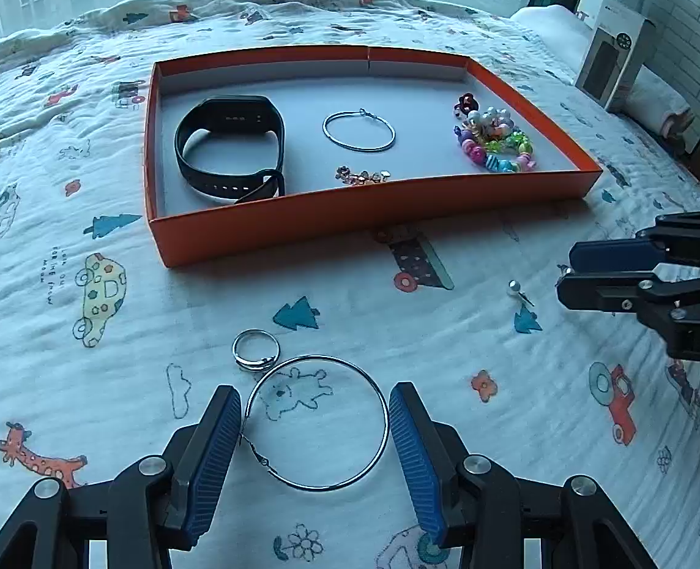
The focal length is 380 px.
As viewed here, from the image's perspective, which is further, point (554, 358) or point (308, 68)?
point (308, 68)

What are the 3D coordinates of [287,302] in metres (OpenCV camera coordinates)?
(-0.026, 0.007, 0.155)

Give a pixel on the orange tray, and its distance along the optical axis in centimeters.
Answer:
(364,220), 18.0 centimeters

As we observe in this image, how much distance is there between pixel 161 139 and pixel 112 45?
239 millimetres

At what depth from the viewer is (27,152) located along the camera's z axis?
0.190 m

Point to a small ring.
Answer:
[256, 349]

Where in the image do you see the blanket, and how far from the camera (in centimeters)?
(9, 297), 12.8 centimeters

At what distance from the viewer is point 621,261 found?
0.570ft

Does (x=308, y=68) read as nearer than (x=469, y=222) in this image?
No

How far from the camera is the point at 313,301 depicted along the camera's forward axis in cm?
15.8

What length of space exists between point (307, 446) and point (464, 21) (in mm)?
696

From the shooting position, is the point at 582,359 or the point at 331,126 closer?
the point at 582,359

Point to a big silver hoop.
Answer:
(315,424)

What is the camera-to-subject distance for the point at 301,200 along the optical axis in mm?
152

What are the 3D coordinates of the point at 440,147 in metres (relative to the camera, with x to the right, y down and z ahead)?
(0.065, -0.095, 0.246)

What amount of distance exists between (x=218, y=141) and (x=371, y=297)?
140 millimetres

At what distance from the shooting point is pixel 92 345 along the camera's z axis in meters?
0.127

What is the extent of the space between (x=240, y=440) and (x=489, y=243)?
0.160 m

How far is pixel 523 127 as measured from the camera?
0.291 meters

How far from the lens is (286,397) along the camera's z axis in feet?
0.431

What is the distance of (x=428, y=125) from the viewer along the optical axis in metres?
0.262
